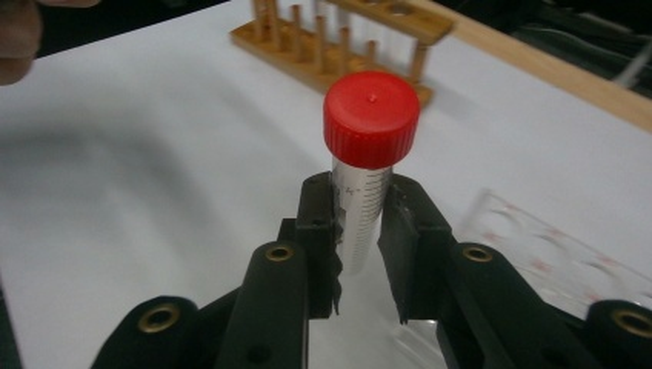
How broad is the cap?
1.6 centimetres.
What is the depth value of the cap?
5.9 centimetres.
